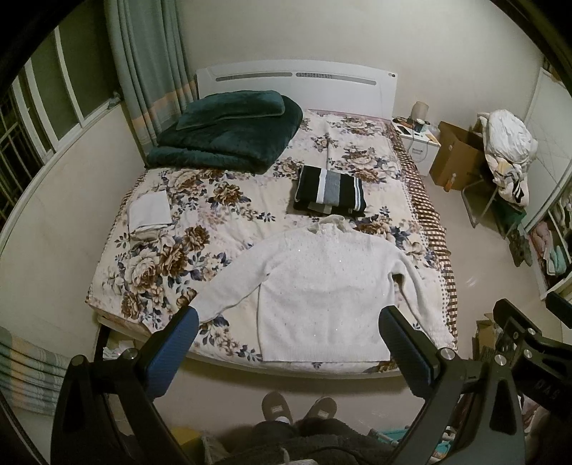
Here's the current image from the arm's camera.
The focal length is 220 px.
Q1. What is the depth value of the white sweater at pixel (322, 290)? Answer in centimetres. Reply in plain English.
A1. Around 71.5 cm.

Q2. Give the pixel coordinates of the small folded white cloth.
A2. (149, 214)

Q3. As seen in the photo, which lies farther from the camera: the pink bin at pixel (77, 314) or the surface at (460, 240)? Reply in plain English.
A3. I don't see any pink bin in this image.

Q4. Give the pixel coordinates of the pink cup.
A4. I can't tell, because I don't see any pink cup.

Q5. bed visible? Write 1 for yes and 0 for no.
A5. 1

